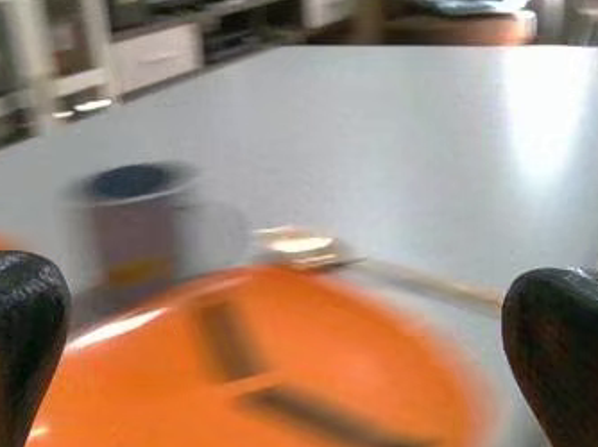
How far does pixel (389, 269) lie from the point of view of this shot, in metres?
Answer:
0.498
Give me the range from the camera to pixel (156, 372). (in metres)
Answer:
0.390
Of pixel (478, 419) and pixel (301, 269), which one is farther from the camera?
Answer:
pixel (301, 269)
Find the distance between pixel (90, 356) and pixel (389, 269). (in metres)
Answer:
0.208
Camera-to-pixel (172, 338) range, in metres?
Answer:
0.415
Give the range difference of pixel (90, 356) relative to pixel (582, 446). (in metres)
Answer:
0.308
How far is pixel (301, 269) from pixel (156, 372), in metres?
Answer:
0.150
